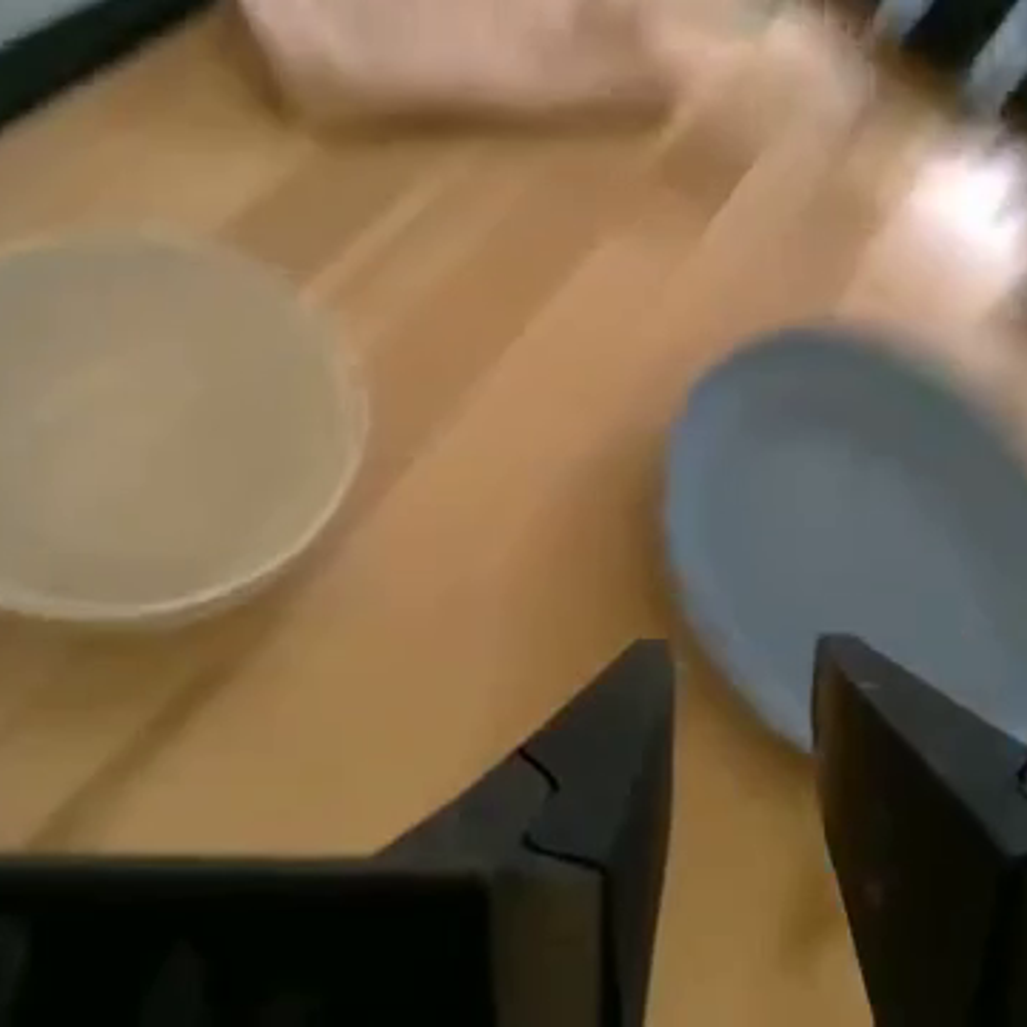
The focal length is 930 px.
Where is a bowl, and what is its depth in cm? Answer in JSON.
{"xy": [104, 423], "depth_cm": 37.2}
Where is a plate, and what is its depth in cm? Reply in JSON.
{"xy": [888, 557], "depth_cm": 49.6}
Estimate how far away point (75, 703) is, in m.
0.326
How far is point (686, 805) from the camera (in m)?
0.392
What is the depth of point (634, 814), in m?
0.070
